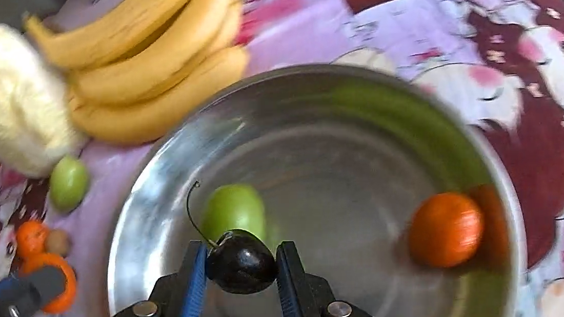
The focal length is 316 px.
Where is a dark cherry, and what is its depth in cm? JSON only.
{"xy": [242, 262], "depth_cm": 11.1}
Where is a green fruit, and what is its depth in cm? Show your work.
Location: (235, 211)
Endpoints: (202, 212), (264, 212)
Apparent span = 264 - 202 = 62 px
True span ≈ 3.5 cm
Depth = focal length × true span / apparent span = 316 × 3.5 / 62 = 17.8 cm
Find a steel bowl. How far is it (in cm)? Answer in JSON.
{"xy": [334, 134], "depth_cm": 19.7}
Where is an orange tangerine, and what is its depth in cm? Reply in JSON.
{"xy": [444, 230], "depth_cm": 11.9}
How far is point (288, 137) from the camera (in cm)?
21.0
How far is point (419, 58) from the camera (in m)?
0.19
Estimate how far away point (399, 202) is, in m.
0.16
